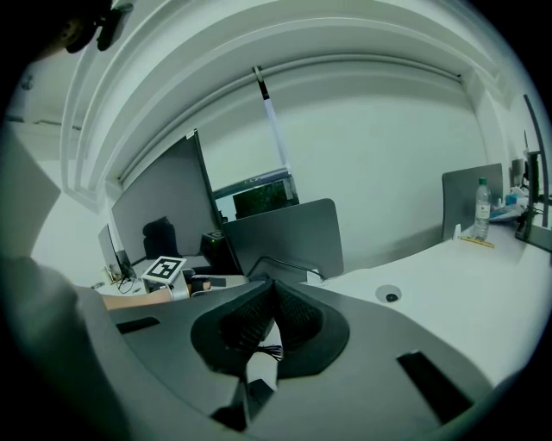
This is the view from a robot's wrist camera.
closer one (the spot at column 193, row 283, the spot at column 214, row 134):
The spot at column 193, row 283.
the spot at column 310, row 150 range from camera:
0.553 meters.
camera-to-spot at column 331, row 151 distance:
0.533 meters.
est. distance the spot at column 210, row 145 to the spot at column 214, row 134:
0.069 meters.
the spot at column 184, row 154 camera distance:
0.219 meters.
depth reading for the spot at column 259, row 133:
0.587 meters.
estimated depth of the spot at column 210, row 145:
0.651 meters.
